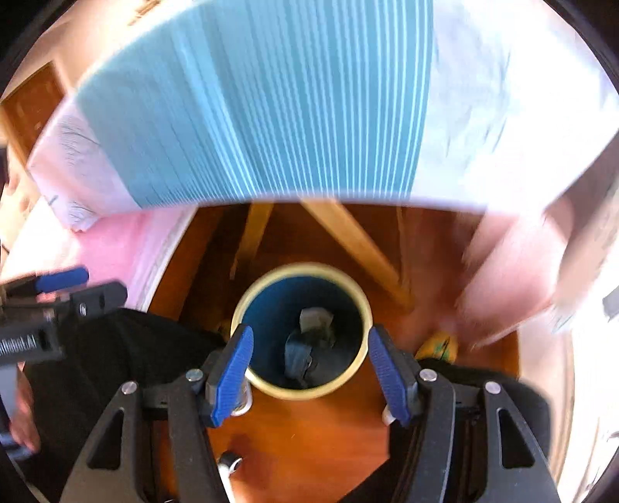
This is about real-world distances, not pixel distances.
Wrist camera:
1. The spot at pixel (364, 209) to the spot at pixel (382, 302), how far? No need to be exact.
35 cm.
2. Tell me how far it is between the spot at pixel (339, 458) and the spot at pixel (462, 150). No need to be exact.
63 cm.
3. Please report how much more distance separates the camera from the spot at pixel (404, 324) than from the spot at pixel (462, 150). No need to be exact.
51 cm.
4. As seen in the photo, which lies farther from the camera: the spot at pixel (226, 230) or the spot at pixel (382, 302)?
The spot at pixel (226, 230).
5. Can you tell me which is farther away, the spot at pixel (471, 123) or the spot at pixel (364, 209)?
The spot at pixel (364, 209).
